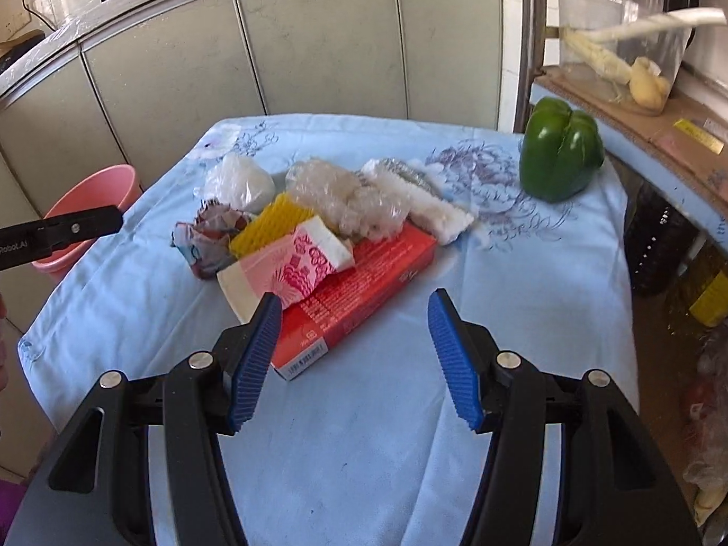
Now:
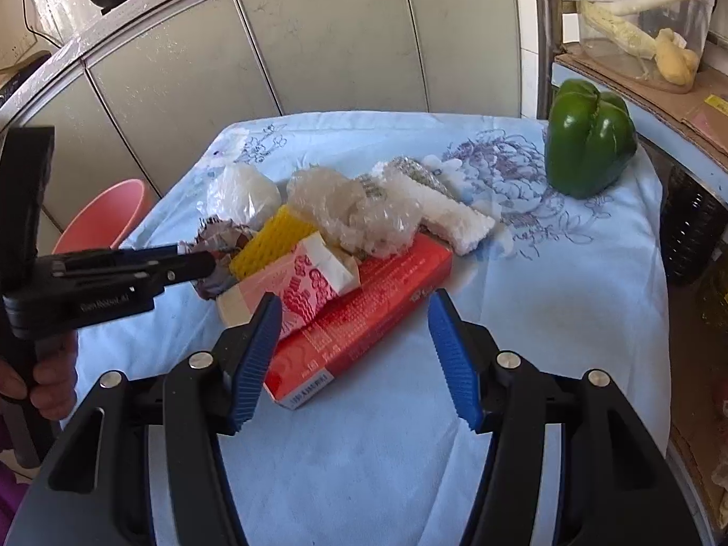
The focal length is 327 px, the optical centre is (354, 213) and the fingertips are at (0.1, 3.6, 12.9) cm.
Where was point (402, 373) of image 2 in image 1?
[393, 347]
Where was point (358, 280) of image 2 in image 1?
[353, 260]
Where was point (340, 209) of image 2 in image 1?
[340, 195]
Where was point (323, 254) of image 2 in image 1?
[322, 235]
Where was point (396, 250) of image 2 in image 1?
[388, 234]
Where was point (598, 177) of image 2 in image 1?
[567, 184]
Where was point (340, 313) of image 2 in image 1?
[336, 289]
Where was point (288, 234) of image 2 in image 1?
[287, 218]
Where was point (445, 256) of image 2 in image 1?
[429, 244]
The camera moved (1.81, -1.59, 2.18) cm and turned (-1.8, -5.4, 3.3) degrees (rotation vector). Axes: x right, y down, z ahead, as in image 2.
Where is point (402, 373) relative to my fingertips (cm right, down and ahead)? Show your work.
In image 1: (393, 347)
Lens distortion: too large to triangulate
Depth by eye ≈ 16.8 cm
Right of the camera ≈ 2.7 cm
Down from the camera ≈ 9.1 cm
Offset = (right, down, depth) - fingertips = (2.7, 9.1, 16.8) - (0.1, 3.6, 12.9) = (2.6, 5.5, 3.9) cm
Between the fingers? no
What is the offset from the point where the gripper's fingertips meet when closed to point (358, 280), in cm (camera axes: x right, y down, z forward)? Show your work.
In image 1: (353, 260)
Lens distortion: small
Without the rotation = (353, 260) rotated by (1.8, 5.4, -3.3) degrees = (386, 249)
Shift in y = 249 - 280 = -31 px
Pixels from centre = 249 - 213 = 36 px
Depth = (focal length * move down - pixels from centre * move ahead) / shift = (327 * (-1.59) - 36 * 2.18) / (-31) = (-519.93 - 78.48) / (-31) = -598.41 / (-31) = 19.3 cm
Right of the camera = (x - centre x) * depth / focal length = (358 - 354) * 19.3 / 327 = 0.2 cm
Down from the camera = (y - centre y) * depth / focal length = (280 - 213) * 19.3 / 327 = 4.0 cm
Offset = (right, down, depth) - fingertips = (0.2, 4.0, 19.3) - (0.1, 3.6, 12.9) = (0.1, 0.4, 6.4) cm
Between the fingers? no
